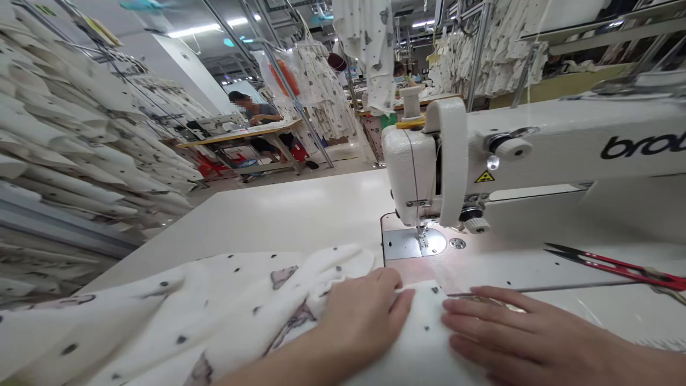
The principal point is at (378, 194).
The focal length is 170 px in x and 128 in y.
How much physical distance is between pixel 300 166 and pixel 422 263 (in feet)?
7.818

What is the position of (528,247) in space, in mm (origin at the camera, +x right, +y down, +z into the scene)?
(205, 97, 234)

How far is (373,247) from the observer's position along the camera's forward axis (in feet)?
0.895

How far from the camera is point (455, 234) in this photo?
0.887 feet

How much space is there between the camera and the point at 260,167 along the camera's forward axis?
6.389ft

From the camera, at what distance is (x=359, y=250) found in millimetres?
261

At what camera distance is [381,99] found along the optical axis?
0.824 metres

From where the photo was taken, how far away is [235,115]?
5.616 feet

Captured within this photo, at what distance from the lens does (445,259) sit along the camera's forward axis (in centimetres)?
23.8

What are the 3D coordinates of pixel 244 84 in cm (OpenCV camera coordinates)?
(-219.9, -232.4, 275.7)

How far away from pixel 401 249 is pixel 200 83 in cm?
583.2

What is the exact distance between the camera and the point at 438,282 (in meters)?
0.210

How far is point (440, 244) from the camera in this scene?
261 mm

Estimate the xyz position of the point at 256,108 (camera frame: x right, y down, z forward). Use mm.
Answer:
(-1398, -1271, 1929)
